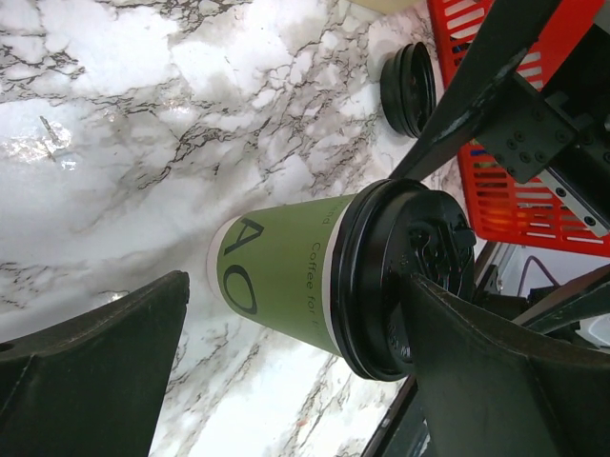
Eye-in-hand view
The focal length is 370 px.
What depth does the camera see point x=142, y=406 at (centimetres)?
Roughly 10.9 cm from the viewpoint.
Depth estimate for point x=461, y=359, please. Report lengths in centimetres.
Approximately 8.8 cm.
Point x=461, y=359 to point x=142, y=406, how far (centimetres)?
Close to 9.0 cm.
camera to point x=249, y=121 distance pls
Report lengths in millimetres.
That's 237 mm.
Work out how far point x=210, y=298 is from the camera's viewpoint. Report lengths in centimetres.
Depth: 21.7 cm.
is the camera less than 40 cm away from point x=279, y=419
yes
